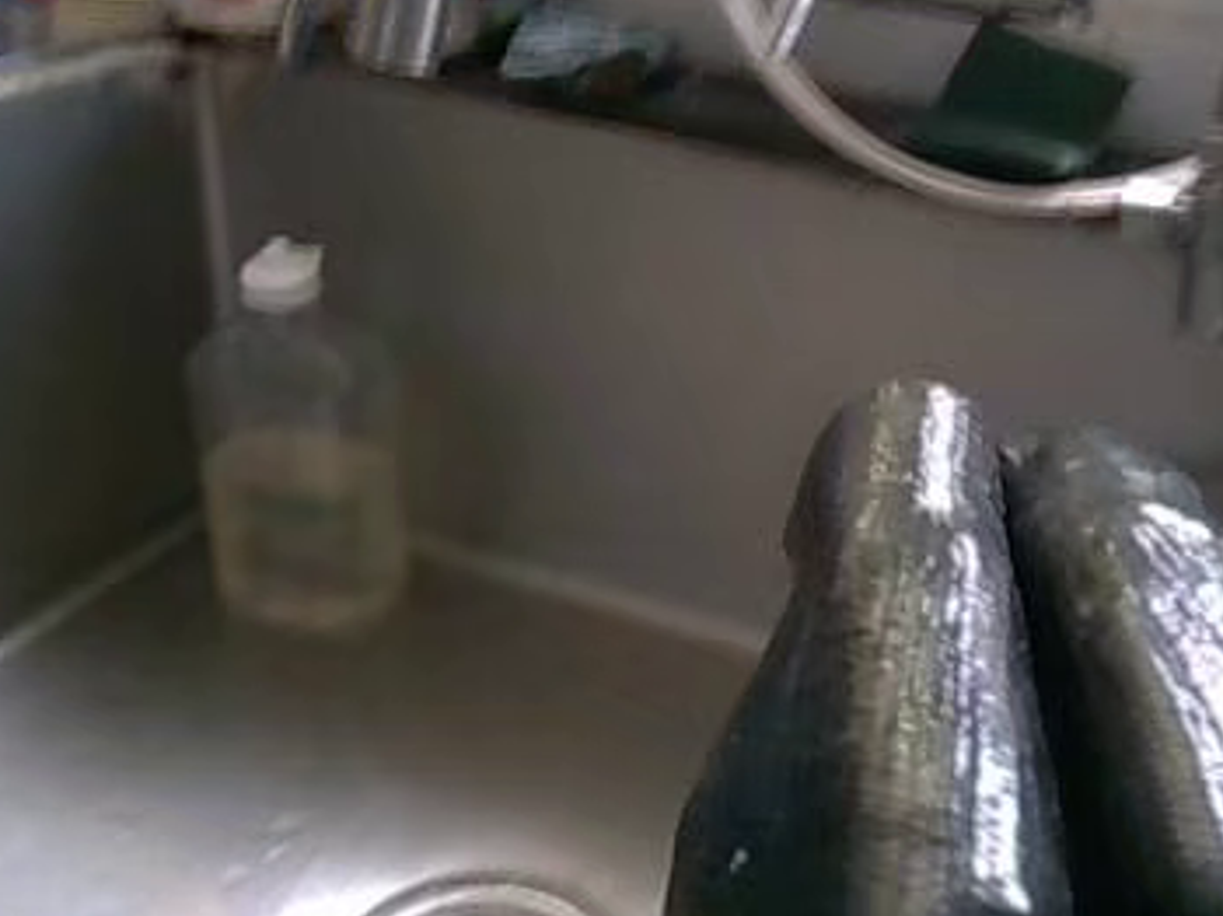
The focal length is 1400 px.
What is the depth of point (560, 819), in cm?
53.0
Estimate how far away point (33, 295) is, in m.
0.544
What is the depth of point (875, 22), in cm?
54.2
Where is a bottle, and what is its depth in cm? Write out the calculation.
Position in the image: (291, 389)
Opposite edges: (205, 447), (396, 426)
Size in pixels = √((396 − 205)² + (447 − 426)²) = 192 px
True size ≈ 7.9 cm
Depth = focal length × true size ÷ size in pixels = 1400 × 7.9 ÷ 192 = 57.6 cm
